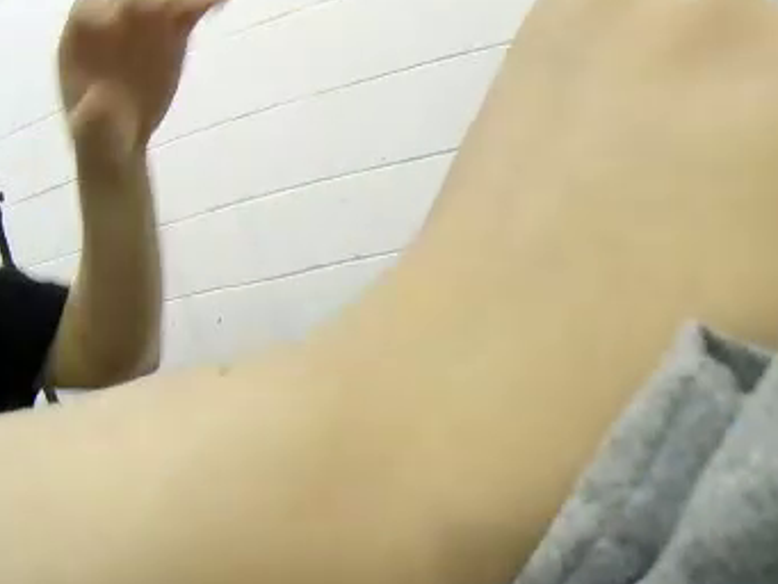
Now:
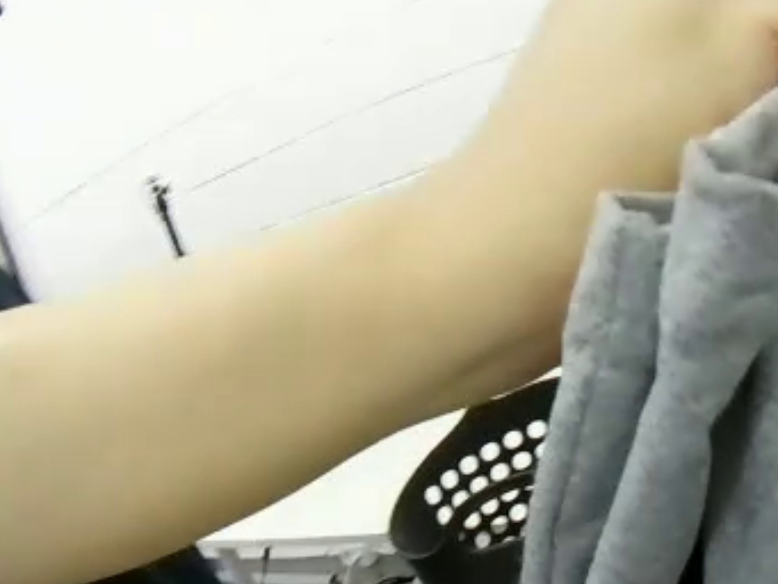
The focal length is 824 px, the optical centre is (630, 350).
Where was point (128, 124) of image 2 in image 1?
out of view
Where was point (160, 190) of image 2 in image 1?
out of view
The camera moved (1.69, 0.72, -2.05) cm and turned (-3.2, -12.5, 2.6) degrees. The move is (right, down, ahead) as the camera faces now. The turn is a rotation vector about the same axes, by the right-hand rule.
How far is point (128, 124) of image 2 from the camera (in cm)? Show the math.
Same point in image 1: out of view, so can't triangulate
Depth ≈ 202.7 cm
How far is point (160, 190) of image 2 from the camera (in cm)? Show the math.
Same point in image 1: out of view, so can't triangulate
Depth ≈ 162.5 cm
